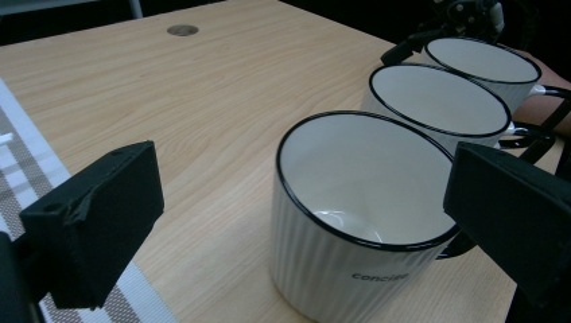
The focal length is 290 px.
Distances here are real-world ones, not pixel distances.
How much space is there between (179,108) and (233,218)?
0.511 feet

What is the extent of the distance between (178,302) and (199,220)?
0.059m

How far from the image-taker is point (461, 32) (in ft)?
1.035

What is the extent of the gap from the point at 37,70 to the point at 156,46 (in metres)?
0.143

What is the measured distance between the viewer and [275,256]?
166 mm

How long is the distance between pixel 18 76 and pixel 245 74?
0.258 meters

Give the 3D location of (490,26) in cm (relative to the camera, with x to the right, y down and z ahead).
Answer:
(21.5, -14.2, 30.3)

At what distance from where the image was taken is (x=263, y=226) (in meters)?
0.217

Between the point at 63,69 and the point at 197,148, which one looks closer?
the point at 197,148

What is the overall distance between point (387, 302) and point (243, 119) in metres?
0.221

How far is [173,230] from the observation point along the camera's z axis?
0.208 metres

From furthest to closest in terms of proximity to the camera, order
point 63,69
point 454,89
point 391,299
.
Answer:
point 63,69
point 454,89
point 391,299

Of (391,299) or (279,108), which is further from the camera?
(279,108)

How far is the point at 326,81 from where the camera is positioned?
1.253 feet

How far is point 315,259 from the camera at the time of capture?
0.421 ft

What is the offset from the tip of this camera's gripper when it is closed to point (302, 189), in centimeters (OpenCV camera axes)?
(0.6, 2.3, 8.5)

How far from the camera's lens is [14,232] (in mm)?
196

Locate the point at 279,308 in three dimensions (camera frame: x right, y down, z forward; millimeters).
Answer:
(-4, 89, 177)

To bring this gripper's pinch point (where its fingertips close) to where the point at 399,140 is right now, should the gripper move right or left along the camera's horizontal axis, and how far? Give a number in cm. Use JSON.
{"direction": "right", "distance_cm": 6.2}

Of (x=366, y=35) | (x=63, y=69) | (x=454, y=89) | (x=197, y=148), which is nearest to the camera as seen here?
(x=454, y=89)

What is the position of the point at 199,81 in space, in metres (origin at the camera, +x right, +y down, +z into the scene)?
(-0.104, -0.098, 0.355)

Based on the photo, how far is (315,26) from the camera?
1.716 feet

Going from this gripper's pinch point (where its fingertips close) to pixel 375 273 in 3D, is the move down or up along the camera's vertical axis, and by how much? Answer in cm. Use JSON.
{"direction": "down", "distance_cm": 5.1}

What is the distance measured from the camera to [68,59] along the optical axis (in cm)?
36.5

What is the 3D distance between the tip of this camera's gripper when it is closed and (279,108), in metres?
0.228

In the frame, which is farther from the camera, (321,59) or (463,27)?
(321,59)

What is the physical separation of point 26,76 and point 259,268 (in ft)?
1.161
